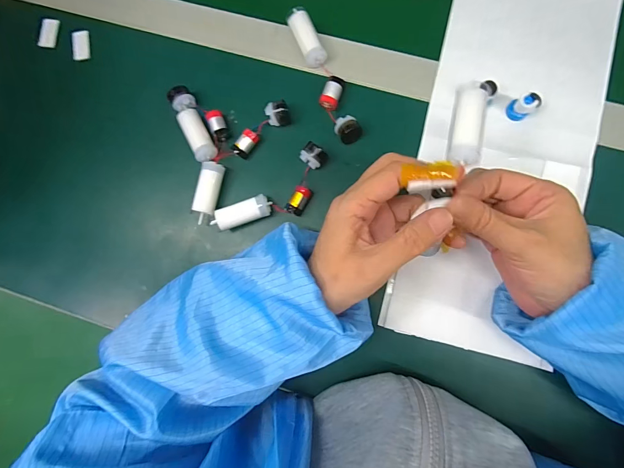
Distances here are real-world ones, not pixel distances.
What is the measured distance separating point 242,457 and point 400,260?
199 millimetres

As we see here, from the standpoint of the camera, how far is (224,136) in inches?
13.49

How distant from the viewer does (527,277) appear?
0.23m

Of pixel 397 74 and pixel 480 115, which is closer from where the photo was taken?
pixel 480 115

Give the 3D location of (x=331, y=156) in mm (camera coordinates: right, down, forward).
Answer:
(20, -74, 336)

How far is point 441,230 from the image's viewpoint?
0.694 feet

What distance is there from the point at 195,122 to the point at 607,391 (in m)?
0.39

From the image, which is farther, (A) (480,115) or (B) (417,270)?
(B) (417,270)

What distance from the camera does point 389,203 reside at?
26.5 centimetres

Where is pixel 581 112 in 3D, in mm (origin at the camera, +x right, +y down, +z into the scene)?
(245, -111, 310)

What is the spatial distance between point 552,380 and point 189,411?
301 mm

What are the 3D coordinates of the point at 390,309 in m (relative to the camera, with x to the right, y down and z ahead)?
(0.072, 0.068, 0.316)

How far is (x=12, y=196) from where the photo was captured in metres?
0.38

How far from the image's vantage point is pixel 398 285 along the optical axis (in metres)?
0.32

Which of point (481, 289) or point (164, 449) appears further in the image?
point (481, 289)

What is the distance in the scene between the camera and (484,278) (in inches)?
12.07

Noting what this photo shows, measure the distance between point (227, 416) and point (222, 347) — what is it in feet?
0.24

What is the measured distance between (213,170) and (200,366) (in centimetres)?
17.3

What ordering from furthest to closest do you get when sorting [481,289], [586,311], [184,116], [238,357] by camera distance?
[184,116], [481,289], [238,357], [586,311]

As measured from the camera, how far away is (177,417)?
26.4 cm

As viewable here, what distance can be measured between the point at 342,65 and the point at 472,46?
12.6 centimetres

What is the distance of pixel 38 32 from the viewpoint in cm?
38.2

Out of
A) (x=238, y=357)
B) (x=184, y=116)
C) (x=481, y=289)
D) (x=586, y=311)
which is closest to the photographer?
(x=586, y=311)
